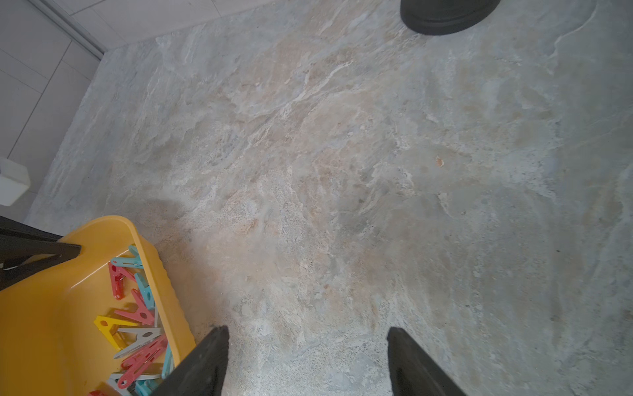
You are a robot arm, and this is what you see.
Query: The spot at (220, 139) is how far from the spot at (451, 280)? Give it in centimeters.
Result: It's about 34.7 cm.
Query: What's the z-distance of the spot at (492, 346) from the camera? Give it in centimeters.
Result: Close to 17.6 cm.
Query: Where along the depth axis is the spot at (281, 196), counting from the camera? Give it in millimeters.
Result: I'd estimate 283 mm.
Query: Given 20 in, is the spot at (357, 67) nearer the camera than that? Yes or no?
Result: Yes
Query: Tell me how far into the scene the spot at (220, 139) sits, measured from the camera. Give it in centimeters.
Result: 35.0 cm.
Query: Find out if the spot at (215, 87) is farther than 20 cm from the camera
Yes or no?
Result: Yes
